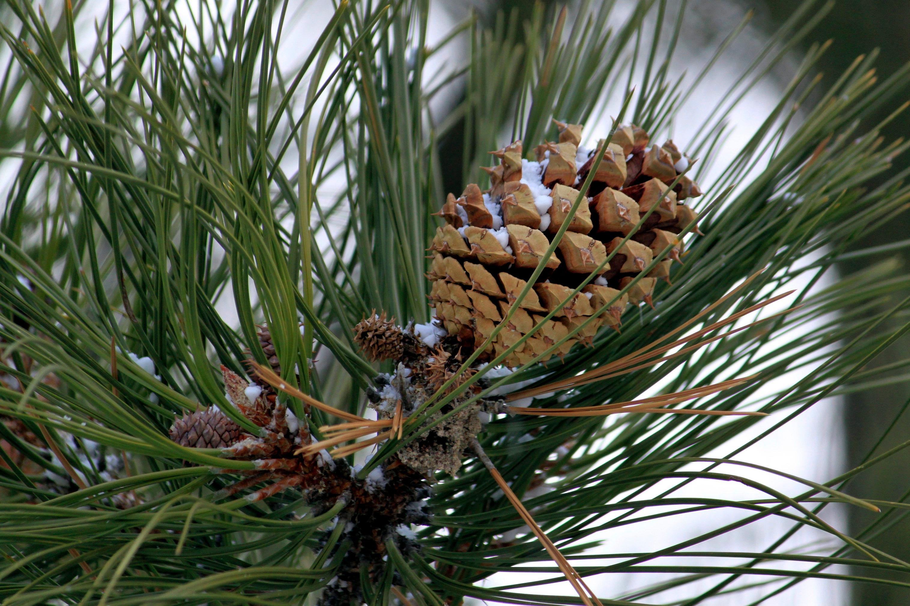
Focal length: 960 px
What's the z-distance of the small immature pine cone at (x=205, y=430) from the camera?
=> Around 30.8 centimetres
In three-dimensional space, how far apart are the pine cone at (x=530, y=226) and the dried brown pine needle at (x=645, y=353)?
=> Around 6.0 centimetres
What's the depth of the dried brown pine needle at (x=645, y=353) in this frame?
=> Around 33.0 centimetres
